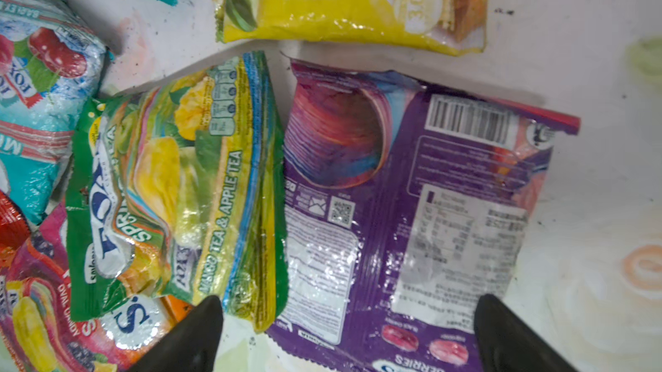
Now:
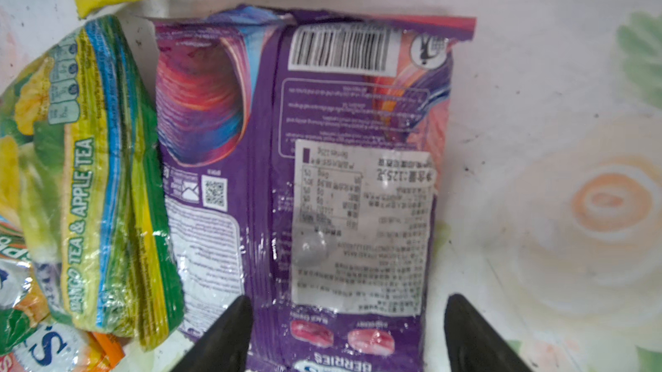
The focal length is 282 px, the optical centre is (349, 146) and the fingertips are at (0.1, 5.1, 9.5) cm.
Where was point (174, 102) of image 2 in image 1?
[315, 133]
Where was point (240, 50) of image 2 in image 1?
[383, 104]
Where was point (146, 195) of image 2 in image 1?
[273, 202]
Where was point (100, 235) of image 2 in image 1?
[238, 231]
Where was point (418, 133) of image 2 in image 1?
[520, 193]
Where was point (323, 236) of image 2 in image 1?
[431, 261]
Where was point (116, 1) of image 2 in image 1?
[263, 37]
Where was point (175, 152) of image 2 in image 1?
[306, 172]
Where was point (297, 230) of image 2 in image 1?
[409, 253]
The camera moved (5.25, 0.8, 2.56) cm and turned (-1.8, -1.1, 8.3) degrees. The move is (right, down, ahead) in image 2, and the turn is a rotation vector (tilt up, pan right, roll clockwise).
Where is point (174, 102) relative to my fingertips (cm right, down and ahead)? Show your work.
Match in image 1: (315, 133)
Lens distortion: small
Without the rotation = (315, 133) rotated by (1.8, 1.1, -8.3) degrees = (318, 129)
Disparity in x = 318 - 174 = 144 px
Pixels from centre = 318 - 349 = -31 px
Depth = (focal length × move right - pixels from centre × move ahead) / disparity = (282 × 5.25 - (-31) × 2.56) / 144 = (1480.5 - (-79.36)) / 144 = 1559.86 / 144 = 10.8 cm
Right of the camera = (x - centre x) × depth / focal length = (174 - 349) × 10.8 / 282 = -6.7 cm
Down from the camera = (y - centre y) × depth / focal length = (102 - 146) × 10.8 / 282 = -1.7 cm
Offset = (right, down, depth) - fingertips = (-6.7, -1.7, 10.8) - (0.1, 5.1, 9.5) = (-6.8, -6.8, 1.3) cm
Between the fingers? no
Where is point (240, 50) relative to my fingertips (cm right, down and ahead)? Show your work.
Match in image 1: (383, 104)
Lens distortion: small
Without the rotation = (383, 104) rotated by (1.8, 1.1, -8.3) degrees = (382, 90)
Disparity in x = 382 - 240 = 142 px
Pixels from centre = 382 - 349 = 33 px
Depth = (focal length × move right - pixels from centre × move ahead) / disparity = (282 × 5.25 - 33 × 2.56) / 142 = (1480.5 - 84.48) / 142 = 1396.02 / 142 = 9.8 cm
Right of the camera ≈ -3.8 cm
Down from the camera ≈ -3.2 cm
Offset = (right, down, depth) - fingertips = (-3.8, -3.2, 9.8) - (0.1, 5.1, 9.5) = (-3.9, -8.3, 0.3) cm
Between the fingers? no
